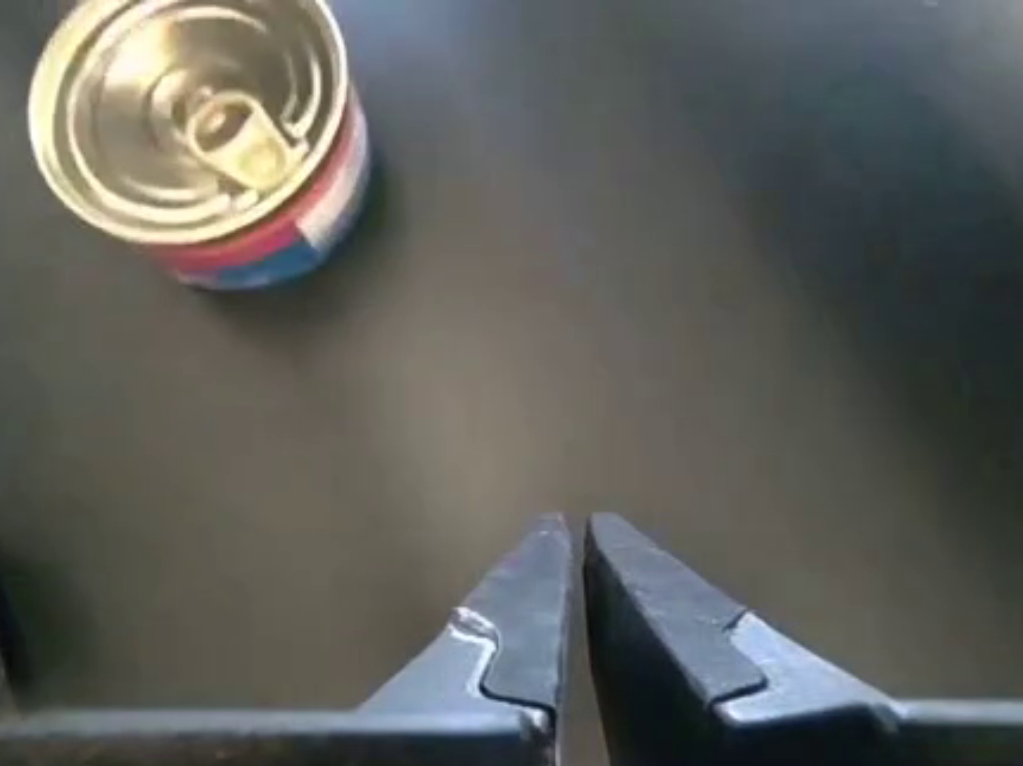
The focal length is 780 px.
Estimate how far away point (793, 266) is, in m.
0.228
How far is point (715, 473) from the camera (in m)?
0.217
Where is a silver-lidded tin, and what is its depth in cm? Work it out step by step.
Location: (195, 110)
Opposite edges: (34, 143), (342, 143)
Size in pixels = 342 − 34 = 308 px
True size ≈ 8.0 cm
Depth = focal length × true size / size in pixels = 780 × 8.0 / 308 = 20.3 cm
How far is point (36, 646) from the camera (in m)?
0.223
